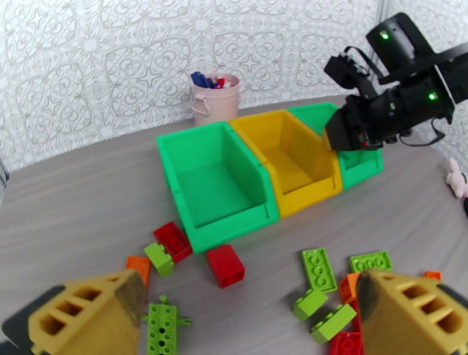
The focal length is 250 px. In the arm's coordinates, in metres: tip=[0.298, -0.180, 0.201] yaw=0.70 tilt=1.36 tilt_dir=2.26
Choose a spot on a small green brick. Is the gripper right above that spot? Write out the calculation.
Small green brick: at (306, 306)
Where the gripper would land: (234, 348)
Error right in the image ≈ 0.076 m
Error up in the image ≈ 0.044 m
Image right, in the arm's axes = (cos(yaw), sin(yaw)) = (cos(0.70), sin(0.70)) = (0.765, 0.644)
Image up, in the arm's axes = (-sin(yaw), cos(yaw)) = (-0.644, 0.765)
Move = error right * image right + error up * image up = 0.076 * (0.765, 0.644) + 0.044 * (-0.644, 0.765) = (0.030, 0.083) m
Target = tip + move = (0.298, -0.180) + (0.030, 0.083) = (0.328, -0.097) m
Length of the move = sqrt(0.030^2 + 0.083^2) = 0.088 m
Lined up (within 0.02 m)? 0.088 >= 0.02, so no
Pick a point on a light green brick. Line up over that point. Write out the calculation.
Light green brick: at (161, 260)
Where the gripper would land: (234, 348)
Error right in the image ≈ -0.088 m
Error up in the image ≈ 0.095 m
Image right, in the arm's axes = (cos(yaw), sin(yaw)) = (cos(0.70), sin(0.70)) = (0.765, 0.644)
Image up, in the arm's axes = (-sin(yaw), cos(yaw)) = (-0.644, 0.765)
Move = error right * image right + error up * image up = -0.088 * (0.765, 0.644) + 0.095 * (-0.644, 0.765) = (-0.129, 0.016) m
Target = tip + move = (0.298, -0.180) + (-0.129, 0.016) = (0.169, -0.164) m
Length of the move = sqrt((-0.129)^2 + 0.016^2) = 0.130 m
Lined up before moving (within 0.02 m)? 0.130 >= 0.02, so no
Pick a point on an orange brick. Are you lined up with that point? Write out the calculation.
Orange brick: at (348, 282)
Where the gripper would land: (234, 348)
Error right in the image ≈ 0.134 m
Error up in the image ≈ 0.069 m
Image right, in the arm's axes = (cos(yaw), sin(yaw)) = (cos(0.70), sin(0.70)) = (0.765, 0.644)
Image up, in the arm's axes = (-sin(yaw), cos(yaw)) = (-0.644, 0.765)
Move = error right * image right + error up * image up = 0.134 * (0.765, 0.644) + 0.069 * (-0.644, 0.765) = (0.058, 0.139) m
Target = tip + move = (0.298, -0.180) + (0.058, 0.139) = (0.356, -0.041) m
Length of the move = sqrt(0.058^2 + 0.139^2) = 0.151 m
Lined up (within 0.02 m)? 0.151 >= 0.02, so no
